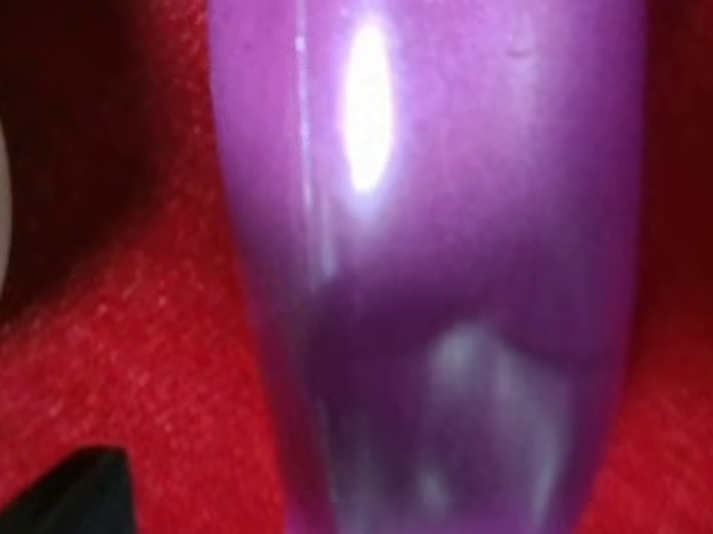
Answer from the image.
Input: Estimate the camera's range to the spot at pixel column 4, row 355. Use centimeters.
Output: 17.5
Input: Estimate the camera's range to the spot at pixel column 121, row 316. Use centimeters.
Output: 17.3
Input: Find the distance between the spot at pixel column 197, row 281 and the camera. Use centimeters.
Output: 17.0
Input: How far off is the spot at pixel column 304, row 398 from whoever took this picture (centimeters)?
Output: 12.9
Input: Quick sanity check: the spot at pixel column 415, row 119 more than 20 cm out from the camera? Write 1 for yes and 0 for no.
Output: 0
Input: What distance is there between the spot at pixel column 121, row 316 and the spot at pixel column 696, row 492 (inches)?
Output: 3.9
